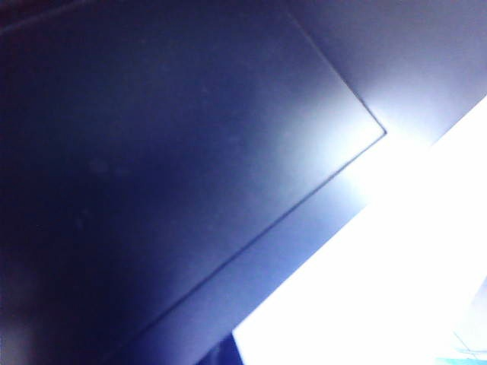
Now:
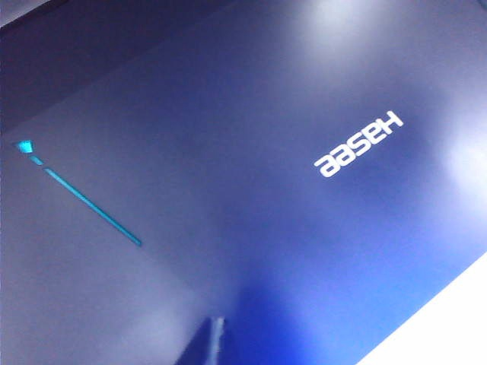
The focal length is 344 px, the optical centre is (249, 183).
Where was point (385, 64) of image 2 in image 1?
out of view
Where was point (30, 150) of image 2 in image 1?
out of view
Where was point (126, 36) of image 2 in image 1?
out of view
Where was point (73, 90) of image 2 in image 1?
out of view
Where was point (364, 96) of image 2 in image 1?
out of view
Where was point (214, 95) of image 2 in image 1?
out of view
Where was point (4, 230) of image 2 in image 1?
out of view
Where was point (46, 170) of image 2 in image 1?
out of view
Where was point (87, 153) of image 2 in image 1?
out of view
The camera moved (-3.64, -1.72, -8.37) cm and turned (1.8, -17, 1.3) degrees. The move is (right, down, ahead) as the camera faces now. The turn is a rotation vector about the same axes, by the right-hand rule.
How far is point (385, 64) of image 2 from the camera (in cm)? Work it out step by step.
In image 1: out of view, so can't triangulate
Depth ~ 18.3 cm
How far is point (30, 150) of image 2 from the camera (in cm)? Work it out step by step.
In image 1: out of view, so can't triangulate
Depth ~ 17.1 cm
